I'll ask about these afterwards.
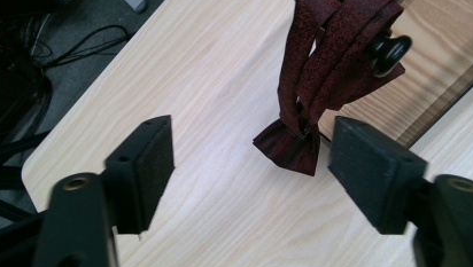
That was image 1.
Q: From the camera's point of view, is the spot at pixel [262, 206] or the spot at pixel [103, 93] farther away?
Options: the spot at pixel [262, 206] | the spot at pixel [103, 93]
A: the spot at pixel [103, 93]
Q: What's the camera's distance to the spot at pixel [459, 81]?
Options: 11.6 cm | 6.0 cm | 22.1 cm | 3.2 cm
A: 22.1 cm
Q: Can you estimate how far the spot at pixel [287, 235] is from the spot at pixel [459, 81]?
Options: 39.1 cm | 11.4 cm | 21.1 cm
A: 21.1 cm
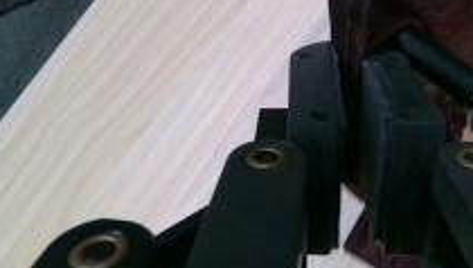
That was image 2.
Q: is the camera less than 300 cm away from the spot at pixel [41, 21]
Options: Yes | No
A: Yes
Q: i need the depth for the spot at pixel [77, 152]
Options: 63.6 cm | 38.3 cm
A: 38.3 cm
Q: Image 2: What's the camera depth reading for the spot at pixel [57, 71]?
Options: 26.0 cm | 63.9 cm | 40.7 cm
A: 40.7 cm
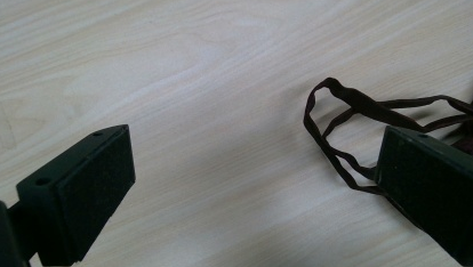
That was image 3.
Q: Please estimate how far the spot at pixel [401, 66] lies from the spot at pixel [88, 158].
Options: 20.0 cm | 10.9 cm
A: 20.0 cm
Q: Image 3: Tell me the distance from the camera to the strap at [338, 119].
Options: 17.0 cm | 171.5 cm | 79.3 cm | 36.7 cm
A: 17.0 cm
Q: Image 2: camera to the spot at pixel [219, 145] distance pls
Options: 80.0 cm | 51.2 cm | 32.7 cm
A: 32.7 cm
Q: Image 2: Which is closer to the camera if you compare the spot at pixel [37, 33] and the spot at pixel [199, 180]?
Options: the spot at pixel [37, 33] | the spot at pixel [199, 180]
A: the spot at pixel [199, 180]
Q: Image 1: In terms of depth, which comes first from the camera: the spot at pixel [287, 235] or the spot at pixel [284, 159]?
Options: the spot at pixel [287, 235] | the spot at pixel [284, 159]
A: the spot at pixel [284, 159]
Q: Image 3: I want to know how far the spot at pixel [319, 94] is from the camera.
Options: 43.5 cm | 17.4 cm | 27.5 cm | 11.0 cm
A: 17.4 cm
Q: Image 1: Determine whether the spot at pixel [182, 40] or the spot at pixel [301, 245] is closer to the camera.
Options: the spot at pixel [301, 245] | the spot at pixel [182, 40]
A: the spot at pixel [301, 245]
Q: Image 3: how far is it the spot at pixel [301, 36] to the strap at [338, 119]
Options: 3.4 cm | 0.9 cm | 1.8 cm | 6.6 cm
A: 6.6 cm
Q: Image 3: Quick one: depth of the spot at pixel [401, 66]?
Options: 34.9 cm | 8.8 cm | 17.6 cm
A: 17.6 cm
